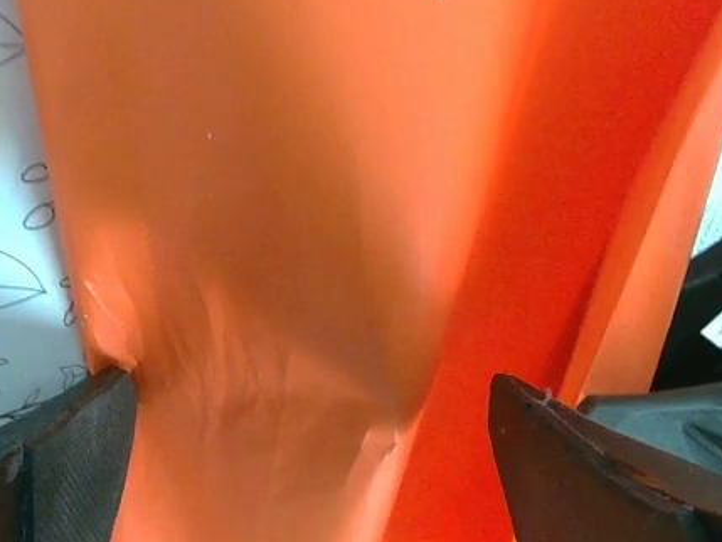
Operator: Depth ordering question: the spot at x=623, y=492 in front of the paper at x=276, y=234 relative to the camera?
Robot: yes
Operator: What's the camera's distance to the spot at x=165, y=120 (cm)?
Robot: 12.7cm
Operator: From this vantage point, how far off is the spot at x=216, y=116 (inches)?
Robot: 5.1in
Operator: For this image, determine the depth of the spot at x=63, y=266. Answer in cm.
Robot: 12.8cm
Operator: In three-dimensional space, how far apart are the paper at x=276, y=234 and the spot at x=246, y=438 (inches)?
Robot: 2.0in
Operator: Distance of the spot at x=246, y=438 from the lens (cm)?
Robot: 15.8cm
